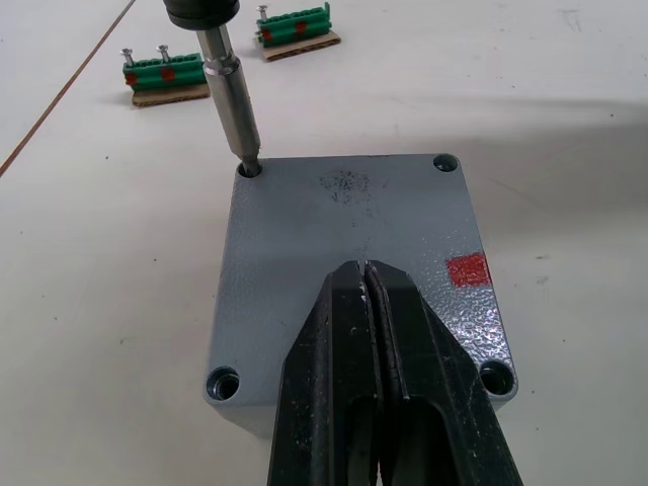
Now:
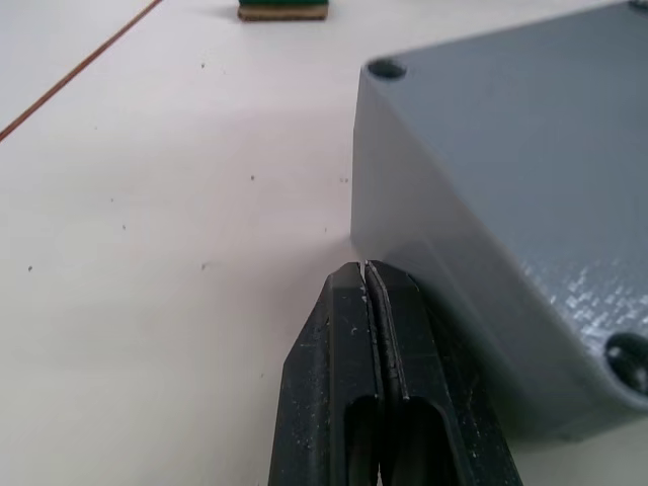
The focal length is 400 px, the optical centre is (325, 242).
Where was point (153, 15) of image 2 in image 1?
[58, 109]
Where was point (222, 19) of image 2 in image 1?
[119, 106]
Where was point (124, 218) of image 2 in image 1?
[55, 309]
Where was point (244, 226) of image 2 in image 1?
[149, 303]
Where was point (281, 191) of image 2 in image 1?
[176, 269]
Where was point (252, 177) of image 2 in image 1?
[154, 259]
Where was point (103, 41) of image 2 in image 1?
[16, 141]
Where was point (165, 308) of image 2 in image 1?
[94, 378]
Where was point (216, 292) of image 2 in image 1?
[131, 359]
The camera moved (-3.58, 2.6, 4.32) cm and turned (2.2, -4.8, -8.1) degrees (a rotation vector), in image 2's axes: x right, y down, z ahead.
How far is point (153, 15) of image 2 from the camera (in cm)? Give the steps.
In image 1: (58, 109)
Lens distortion: small
Without the rotation = (58, 109) rotated by (-2.2, 4.8, 8.1) degrees = (126, 100)
Shift in y = 100 - 15 = 85 px
Pixels from centre = 100 - 242 = -142 px
Depth = (focal length · move down - pixels from centre · move ahead) / shift = (400 · 2.6 - (-142) · 4.32) / 85 = (1040 - (-613.44)) / 85 = 1653.44 / 85 = 19.5 cm
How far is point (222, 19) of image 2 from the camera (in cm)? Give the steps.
In image 1: (119, 106)
Lens distortion: small
Without the rotation = (119, 106) rotated by (-2.2, 4.8, 8.1) degrees = (181, 104)
Shift in y = 104 - 19 = 85 px
Pixels from centre = 104 - 242 = -138 px
Depth = (focal length · move down - pixels from centre · move ahead) / shift = (400 · 2.6 - (-138) · 4.32) / 85 = (1040 - (-596.16)) / 85 = 1636.16 / 85 = 19.2 cm
